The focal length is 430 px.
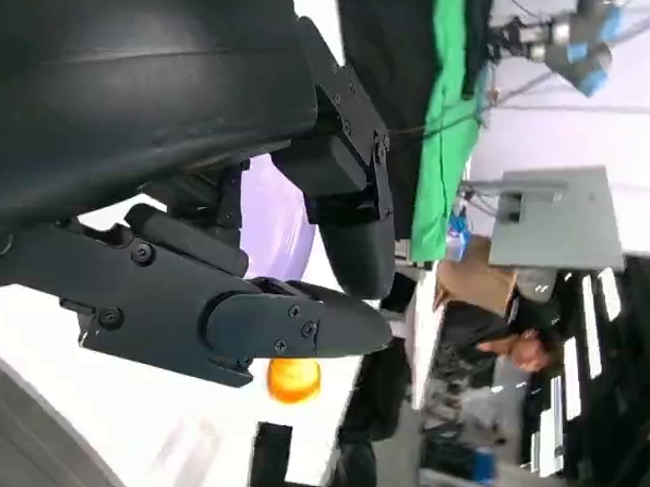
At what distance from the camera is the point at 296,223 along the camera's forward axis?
47.2 centimetres

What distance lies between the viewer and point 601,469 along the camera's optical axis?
13.862 ft

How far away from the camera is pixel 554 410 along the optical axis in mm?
4687

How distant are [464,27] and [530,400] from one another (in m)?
4.87

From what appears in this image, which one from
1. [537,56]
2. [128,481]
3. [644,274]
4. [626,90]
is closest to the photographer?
[128,481]

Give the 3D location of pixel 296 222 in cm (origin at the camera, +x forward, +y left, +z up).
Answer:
(47.1, 3.2, 2.3)

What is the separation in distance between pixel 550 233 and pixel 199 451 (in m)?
1.25

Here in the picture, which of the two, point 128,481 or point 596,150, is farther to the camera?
point 596,150

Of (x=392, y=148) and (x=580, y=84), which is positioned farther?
(x=580, y=84)

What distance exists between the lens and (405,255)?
3.463 feet

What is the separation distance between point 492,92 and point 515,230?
2.112 ft

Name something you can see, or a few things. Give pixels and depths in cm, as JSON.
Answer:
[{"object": "plate", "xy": [280, 214], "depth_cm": 45.5}, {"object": "orange bread", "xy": [293, 380], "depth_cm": 46.9}]

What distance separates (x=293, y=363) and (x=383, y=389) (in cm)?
118.6

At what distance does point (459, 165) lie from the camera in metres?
1.18

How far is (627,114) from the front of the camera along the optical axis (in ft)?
6.07

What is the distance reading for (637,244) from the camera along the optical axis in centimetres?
213.8

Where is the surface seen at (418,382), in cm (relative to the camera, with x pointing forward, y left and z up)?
(137.5, -29.8, -44.9)

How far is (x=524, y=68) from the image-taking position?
186.8 cm
